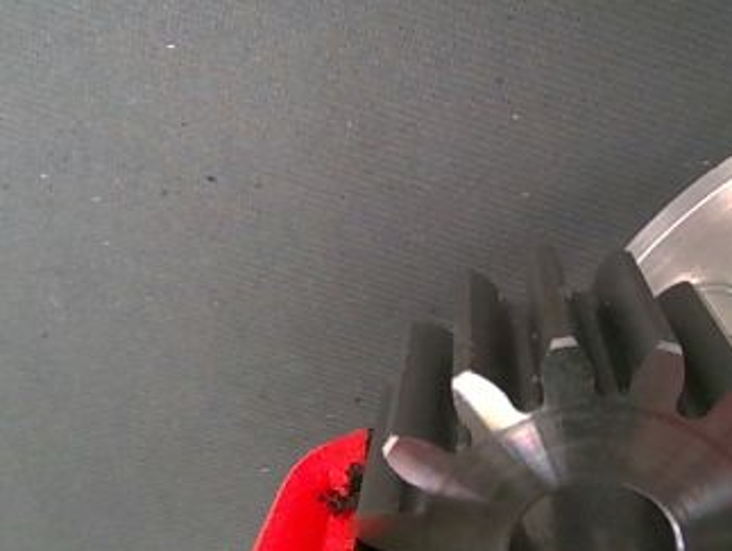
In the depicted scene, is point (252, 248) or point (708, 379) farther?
point (252, 248)

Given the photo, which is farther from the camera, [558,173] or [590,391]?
[558,173]

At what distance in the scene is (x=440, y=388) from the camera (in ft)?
0.27

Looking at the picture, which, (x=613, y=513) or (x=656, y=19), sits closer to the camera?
(x=613, y=513)

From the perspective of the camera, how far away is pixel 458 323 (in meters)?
0.09

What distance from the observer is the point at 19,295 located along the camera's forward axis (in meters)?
0.15

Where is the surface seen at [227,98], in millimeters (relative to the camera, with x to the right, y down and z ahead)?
(-20, -26, 131)

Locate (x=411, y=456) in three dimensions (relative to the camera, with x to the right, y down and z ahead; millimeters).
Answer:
(4, 15, 76)

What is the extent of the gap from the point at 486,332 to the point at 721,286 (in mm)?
57

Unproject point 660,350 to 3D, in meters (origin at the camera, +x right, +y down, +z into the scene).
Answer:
(0.024, 0.006, 0.071)

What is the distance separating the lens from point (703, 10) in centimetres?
11.6

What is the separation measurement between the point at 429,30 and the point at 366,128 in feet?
0.06

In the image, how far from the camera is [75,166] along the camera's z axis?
139 mm

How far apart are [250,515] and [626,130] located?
0.09m

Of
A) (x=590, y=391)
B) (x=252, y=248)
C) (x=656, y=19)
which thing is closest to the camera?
(x=590, y=391)

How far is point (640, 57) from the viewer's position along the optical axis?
11.9cm

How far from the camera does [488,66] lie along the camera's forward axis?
123 mm

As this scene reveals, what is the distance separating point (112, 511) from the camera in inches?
6.38

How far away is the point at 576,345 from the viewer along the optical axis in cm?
7.5

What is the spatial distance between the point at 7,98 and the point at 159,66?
0.02 m

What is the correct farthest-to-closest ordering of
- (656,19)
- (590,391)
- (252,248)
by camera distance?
(252,248)
(656,19)
(590,391)

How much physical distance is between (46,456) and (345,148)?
77mm

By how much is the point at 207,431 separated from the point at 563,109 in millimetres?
79
